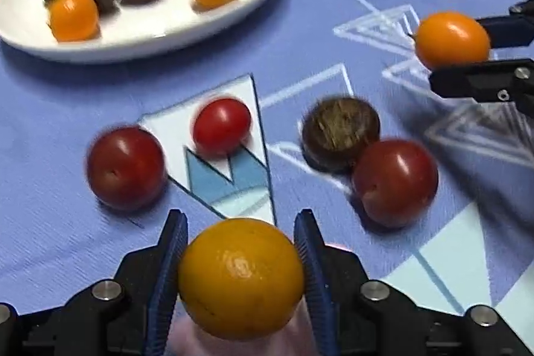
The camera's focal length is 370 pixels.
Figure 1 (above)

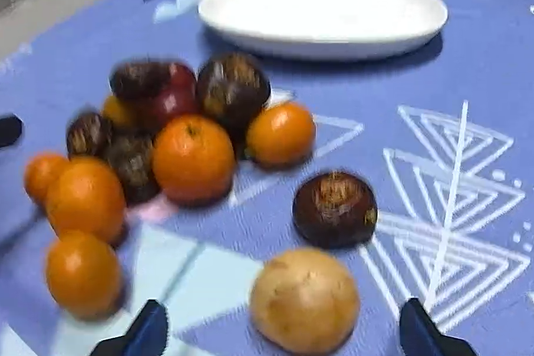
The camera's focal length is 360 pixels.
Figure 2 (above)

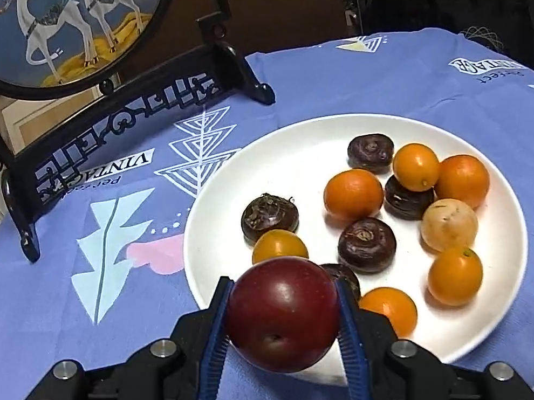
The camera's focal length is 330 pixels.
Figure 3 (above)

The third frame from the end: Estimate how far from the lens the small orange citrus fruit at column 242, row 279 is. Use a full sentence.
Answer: The small orange citrus fruit at column 242, row 279 sits 89 mm from the camera.
